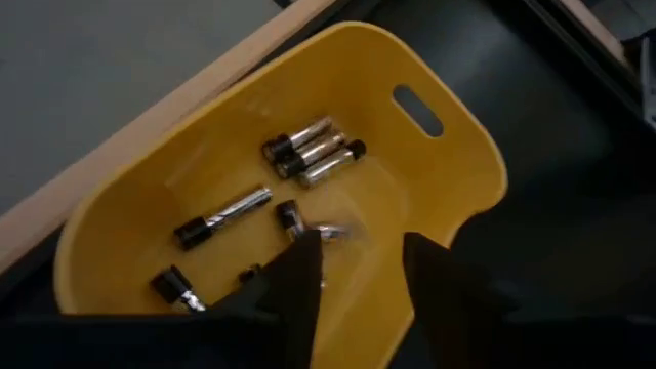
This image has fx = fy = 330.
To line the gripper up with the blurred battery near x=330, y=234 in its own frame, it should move 0.010 m left and 0.023 m down.
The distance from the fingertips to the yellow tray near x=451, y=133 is 0.083 m.
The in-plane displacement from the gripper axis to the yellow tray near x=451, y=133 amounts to 0.048 m right and 0.025 m up.
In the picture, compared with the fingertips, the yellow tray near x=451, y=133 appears higher.
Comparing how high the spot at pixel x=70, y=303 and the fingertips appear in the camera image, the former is lower.
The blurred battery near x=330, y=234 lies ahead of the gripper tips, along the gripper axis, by 0.051 m.
